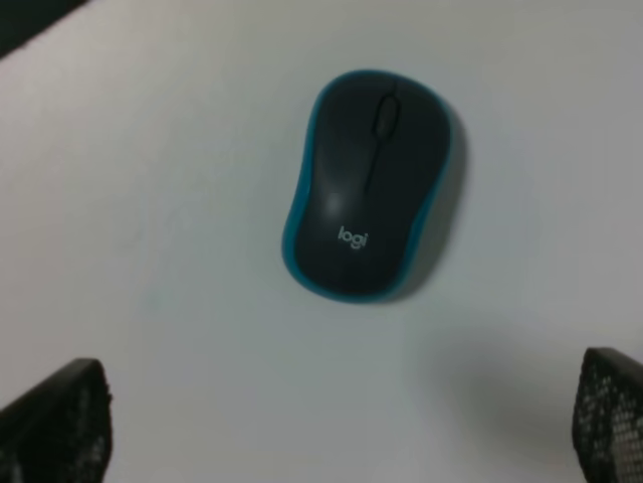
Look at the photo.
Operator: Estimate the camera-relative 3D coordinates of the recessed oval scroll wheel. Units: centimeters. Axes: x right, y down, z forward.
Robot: (2.5, -5.3, 23.7)
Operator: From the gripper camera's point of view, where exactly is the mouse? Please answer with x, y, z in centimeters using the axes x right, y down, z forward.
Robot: (2.1, -3.5, 23.1)
